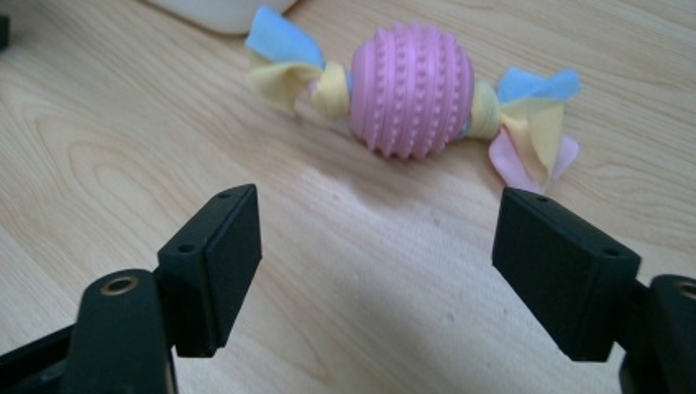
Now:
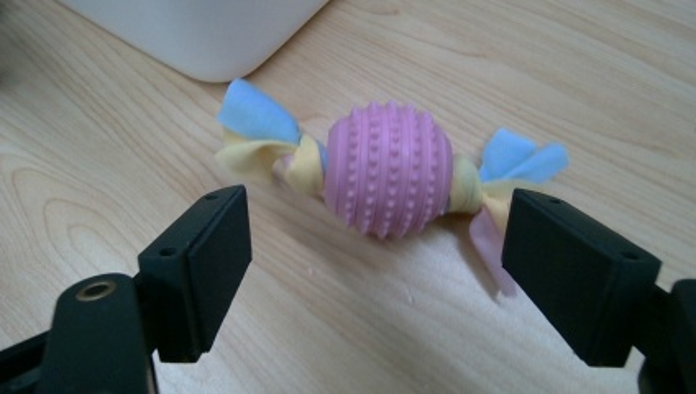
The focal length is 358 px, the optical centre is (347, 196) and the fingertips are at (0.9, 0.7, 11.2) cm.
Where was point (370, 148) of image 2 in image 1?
[398, 68]
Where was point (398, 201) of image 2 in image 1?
[422, 120]
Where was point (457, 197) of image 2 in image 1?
[477, 118]
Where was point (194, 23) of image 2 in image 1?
out of view
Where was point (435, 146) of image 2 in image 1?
[459, 67]
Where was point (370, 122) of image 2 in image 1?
[396, 42]
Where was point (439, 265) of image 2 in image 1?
[461, 187]
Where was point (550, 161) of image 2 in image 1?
[564, 83]
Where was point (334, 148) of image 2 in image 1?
[360, 70]
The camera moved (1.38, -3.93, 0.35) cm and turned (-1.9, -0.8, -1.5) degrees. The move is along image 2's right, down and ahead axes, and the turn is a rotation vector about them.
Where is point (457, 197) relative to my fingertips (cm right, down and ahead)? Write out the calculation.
Same point in image 1: (477, 118)
Lens distortion: small
With the camera's turn undone = (477, 118) rotated by (1.9, 0.8, 1.5) degrees = (486, 109)
Parallax in y = 109 − 197 = -88 px
Pixels from centre = 109 − 196 = -87 px
Depth = (focal length × move down − pixels from centre × move ahead) / parallax = (358 × (-3.93) − (-87) × 0.35) / (-88) = (-1406.94 − (-30.45)) / (-88) = -1376.49 / (-88) = 15.6 cm
Right of the camera = (x − centre x) × depth / focal length = (457 − 347) × 15.6 / 358 = 4.8 cm
Down from the camera = (y − centre y) × depth / focal length = (197 − 196) × 15.6 / 358 = 0.0 cm
Offset = (right, down, depth) − fingertips = (4.8, 0.0, 15.6) − (0.9, 0.7, 11.2) = (3.9, -0.7, 4.4) cm
If I closed now, would that point be between the fingertips? no
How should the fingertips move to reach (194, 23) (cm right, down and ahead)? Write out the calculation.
Same point in image 1: out of view, so can't triangulate
Depth ≈ 16.2 cm
Right of the camera = (x − centre x) × depth / focal length = (194 − 347) × 16.2 / 358 = -6.9 cm
Down from the camera = (y − centre y) × depth / focal length = (23 − 196) × 16.2 / 358 = -7.8 cm
Offset = (right, down, depth) − fingertips = (-6.9, -7.8, 16.2) − (0.9, 0.7, 11.2) = (-7.8, -8.5, 5.0) cm
If I closed now, would that point be between the fingertips? no
